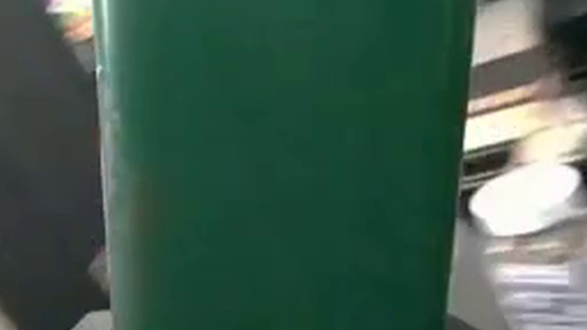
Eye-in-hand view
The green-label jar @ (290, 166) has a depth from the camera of 8.7 cm.
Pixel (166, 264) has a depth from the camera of 8.8 cm.
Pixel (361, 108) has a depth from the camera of 8.7 cm.
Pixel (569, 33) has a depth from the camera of 51.9 cm.
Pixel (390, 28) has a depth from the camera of 8.5 cm.
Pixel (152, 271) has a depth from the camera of 8.8 cm.
